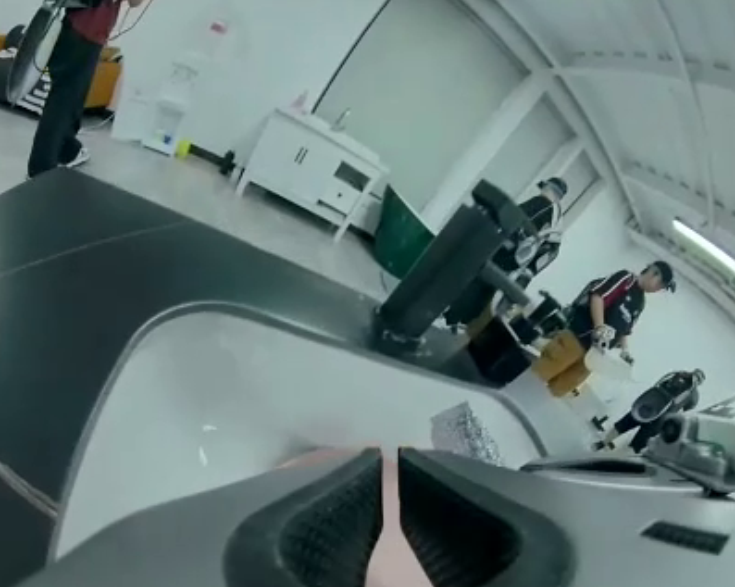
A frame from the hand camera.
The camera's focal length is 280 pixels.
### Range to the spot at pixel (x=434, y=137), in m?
Its depth is about 2.59m.

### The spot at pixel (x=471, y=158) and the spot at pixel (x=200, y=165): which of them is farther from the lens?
The spot at pixel (x=471, y=158) lies farther out.

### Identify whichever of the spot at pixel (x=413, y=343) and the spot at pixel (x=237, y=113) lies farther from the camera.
The spot at pixel (x=237, y=113) is further.

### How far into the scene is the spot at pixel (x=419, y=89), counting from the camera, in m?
About 2.32m from the camera.

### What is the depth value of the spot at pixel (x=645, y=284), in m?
I'd say 1.43m.

